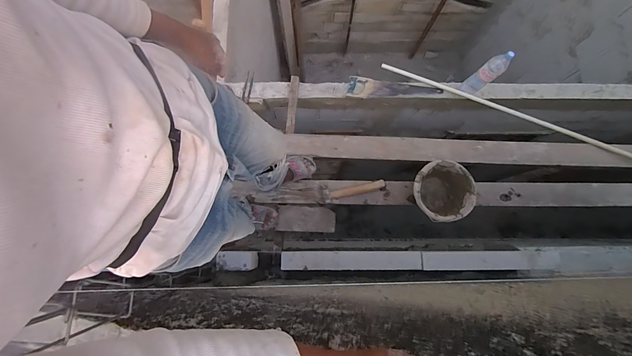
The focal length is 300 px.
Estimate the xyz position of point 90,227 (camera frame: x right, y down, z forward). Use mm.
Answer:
(-216, 47, 287)

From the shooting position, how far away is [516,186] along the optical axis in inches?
57.63

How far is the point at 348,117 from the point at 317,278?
1058 mm

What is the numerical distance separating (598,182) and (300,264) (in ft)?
5.048

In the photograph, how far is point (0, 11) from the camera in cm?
18.2

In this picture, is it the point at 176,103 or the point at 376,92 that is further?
the point at 376,92

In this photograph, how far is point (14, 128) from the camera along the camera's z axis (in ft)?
0.645

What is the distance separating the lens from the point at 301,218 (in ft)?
4.690

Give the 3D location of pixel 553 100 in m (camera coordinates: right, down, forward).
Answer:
(1.383, -0.453, 1.749)

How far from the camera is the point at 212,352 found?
1.083 ft

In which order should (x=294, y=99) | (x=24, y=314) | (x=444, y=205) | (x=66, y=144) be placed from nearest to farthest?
(x=24, y=314) → (x=66, y=144) → (x=444, y=205) → (x=294, y=99)

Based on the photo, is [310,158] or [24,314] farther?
[310,158]

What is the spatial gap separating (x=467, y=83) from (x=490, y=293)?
111.6cm

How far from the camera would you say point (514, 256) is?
134.0cm

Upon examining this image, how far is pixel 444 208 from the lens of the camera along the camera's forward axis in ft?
4.518

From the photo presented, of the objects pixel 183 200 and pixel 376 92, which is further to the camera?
pixel 376 92

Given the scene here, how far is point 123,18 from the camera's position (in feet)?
1.410

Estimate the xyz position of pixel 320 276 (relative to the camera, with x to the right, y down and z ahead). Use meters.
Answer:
(0.021, 0.481, 1.470)

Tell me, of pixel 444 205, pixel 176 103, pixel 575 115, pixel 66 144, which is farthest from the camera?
pixel 575 115

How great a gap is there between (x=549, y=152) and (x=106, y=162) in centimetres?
184.2

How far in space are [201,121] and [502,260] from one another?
1350 mm

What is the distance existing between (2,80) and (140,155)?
0.136 metres

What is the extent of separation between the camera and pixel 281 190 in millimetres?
1443
